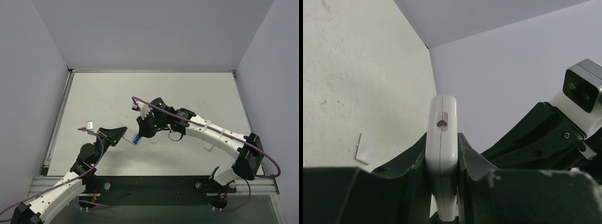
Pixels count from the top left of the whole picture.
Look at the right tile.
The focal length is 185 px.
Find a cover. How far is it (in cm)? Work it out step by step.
Location: (364, 150)
Edges: (362, 162), (366, 135)
Apparent size = √((366 − 362)² + (162 − 135)²) = 27 px
Real size ≈ 4.9 cm
Distance = focal length × real size / apparent size = 185 × 4.9 / 27 = 33.6 cm
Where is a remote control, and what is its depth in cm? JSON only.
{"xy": [442, 116], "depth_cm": 10.5}
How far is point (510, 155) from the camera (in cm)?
20.1
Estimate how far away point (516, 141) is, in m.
0.210
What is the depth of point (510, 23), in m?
0.900
